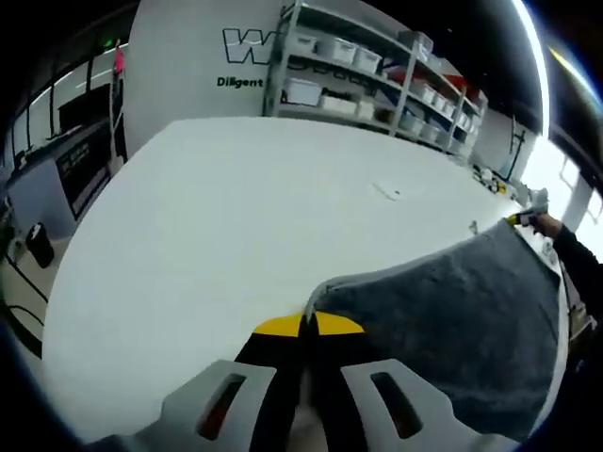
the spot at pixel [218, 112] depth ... 1.88 metres
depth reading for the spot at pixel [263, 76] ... 1.81 metres
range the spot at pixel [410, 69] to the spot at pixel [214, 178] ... 2.68 metres
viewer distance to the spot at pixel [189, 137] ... 0.39 metres
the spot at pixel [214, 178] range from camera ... 0.25 metres
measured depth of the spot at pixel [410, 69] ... 1.61 metres
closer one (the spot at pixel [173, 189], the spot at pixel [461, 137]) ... The spot at pixel [173, 189]
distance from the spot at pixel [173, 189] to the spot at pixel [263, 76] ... 2.33 metres
